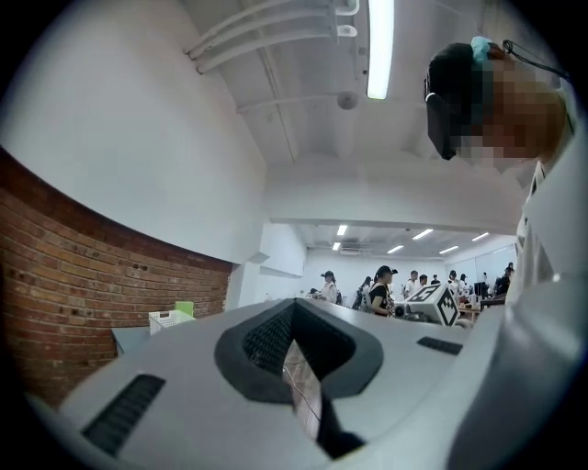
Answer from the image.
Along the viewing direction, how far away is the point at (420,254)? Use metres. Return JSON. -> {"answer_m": 5.10}
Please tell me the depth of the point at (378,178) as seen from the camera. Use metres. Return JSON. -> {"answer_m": 1.85}
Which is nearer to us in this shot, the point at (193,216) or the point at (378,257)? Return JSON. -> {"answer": "point at (193,216)"}
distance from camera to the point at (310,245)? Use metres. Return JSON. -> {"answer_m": 6.04}
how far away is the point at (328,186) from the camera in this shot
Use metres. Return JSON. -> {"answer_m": 1.97}
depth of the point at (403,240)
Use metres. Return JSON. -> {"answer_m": 4.62}
